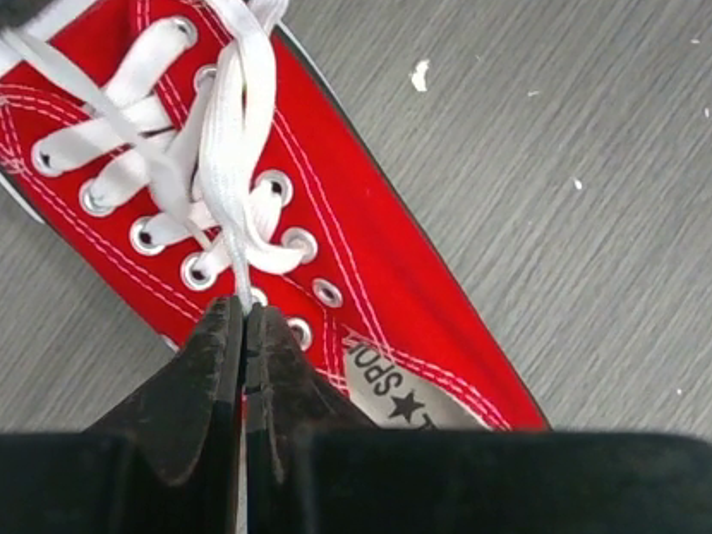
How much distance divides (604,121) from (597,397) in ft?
0.300

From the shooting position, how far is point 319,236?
18.4 centimetres

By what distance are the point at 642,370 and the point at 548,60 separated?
107mm

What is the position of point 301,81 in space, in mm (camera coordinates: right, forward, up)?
(-15, 194, 49)

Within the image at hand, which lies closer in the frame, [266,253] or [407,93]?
[266,253]

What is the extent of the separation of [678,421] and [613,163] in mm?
89

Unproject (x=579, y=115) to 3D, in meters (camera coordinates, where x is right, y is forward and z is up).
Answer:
(0.072, 0.251, 0.050)

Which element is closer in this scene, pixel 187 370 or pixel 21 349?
pixel 187 370

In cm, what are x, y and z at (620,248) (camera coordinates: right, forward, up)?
(8.6, 25.8, 0.7)

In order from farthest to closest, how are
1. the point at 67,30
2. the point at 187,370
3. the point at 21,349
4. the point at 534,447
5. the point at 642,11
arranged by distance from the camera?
1. the point at 642,11
2. the point at 21,349
3. the point at 67,30
4. the point at 187,370
5. the point at 534,447

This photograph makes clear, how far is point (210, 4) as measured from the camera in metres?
0.182

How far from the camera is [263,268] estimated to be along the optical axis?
18.0 centimetres

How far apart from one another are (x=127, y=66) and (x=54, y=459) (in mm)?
164

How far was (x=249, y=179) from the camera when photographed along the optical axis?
181 mm

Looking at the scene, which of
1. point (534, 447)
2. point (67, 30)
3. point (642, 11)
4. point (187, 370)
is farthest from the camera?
point (642, 11)

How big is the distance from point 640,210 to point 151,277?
0.164 metres

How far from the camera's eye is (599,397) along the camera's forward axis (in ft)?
0.858

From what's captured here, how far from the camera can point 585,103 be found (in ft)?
0.824

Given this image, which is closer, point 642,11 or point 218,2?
point 218,2

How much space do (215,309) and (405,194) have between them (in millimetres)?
116

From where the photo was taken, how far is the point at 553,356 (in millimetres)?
257

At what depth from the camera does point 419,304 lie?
191mm

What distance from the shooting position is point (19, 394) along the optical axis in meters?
0.225
